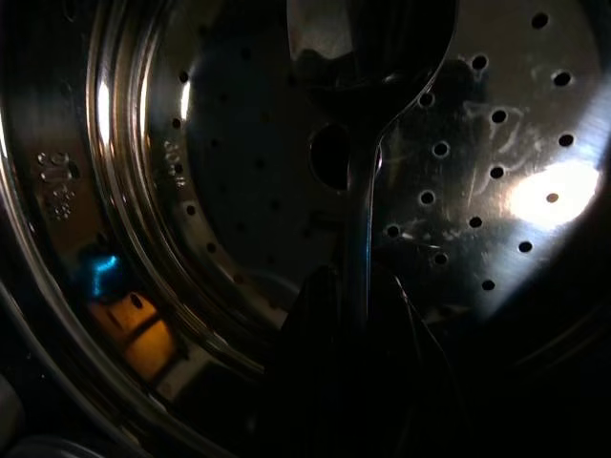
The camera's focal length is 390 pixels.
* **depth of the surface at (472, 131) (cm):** 14.0
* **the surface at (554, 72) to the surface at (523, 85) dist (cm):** 1.2
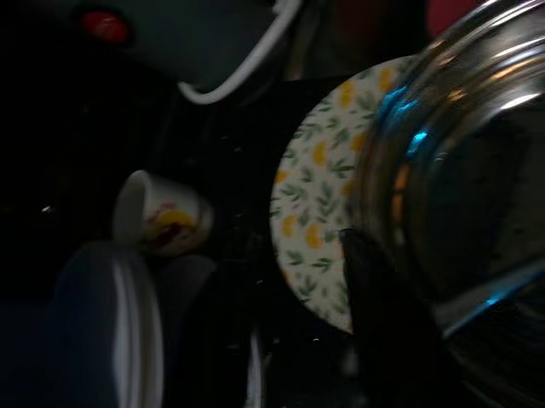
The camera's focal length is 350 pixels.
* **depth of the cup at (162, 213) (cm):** 32.4
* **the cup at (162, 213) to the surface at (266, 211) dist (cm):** 9.9
